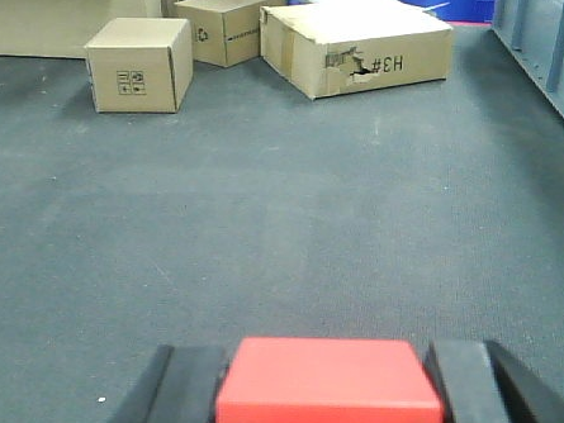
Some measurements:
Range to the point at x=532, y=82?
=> 97.1 centimetres
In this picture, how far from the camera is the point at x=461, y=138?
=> 80.6 centimetres
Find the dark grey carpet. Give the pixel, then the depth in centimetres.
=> x=320, y=223, 64.3 centimetres
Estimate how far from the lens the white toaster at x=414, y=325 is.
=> I can't tell, because I don't see any white toaster.
